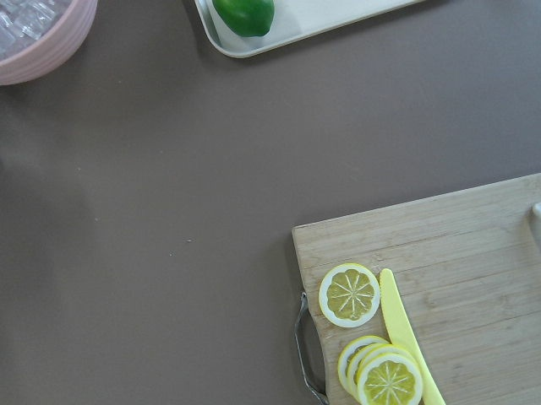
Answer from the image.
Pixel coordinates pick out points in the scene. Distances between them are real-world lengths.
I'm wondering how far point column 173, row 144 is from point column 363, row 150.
Around 192 mm.
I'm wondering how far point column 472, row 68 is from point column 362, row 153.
Around 153 mm.
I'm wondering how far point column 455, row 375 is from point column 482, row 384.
Around 28 mm.
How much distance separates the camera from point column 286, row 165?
Around 395 mm.
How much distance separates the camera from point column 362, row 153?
Around 401 mm.
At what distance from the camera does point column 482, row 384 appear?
Around 371 mm.
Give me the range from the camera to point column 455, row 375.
Around 370 mm.
